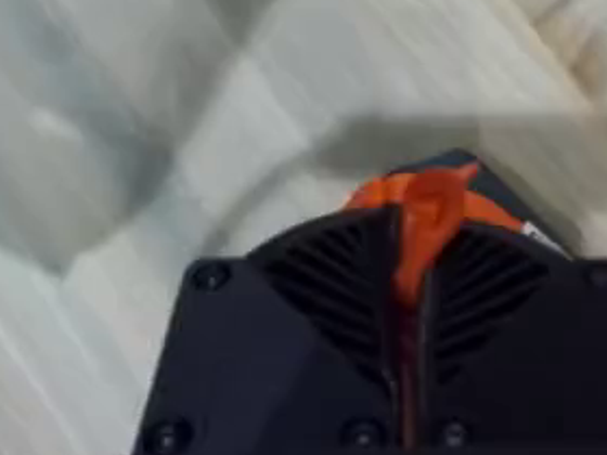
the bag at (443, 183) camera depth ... 188 millimetres
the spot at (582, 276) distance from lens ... 154 millimetres
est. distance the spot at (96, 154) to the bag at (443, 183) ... 168 millimetres
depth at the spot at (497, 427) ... 129 millimetres
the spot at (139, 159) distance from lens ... 310 millimetres
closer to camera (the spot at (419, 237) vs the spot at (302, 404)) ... the spot at (302, 404)
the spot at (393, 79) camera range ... 289 millimetres
